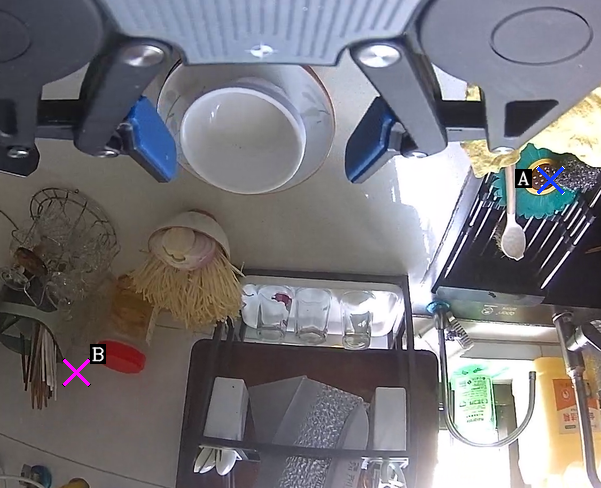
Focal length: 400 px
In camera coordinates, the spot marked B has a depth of 25.7 inches.
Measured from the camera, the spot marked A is 20.1 inches away.
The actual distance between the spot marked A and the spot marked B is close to 34.9 inches.
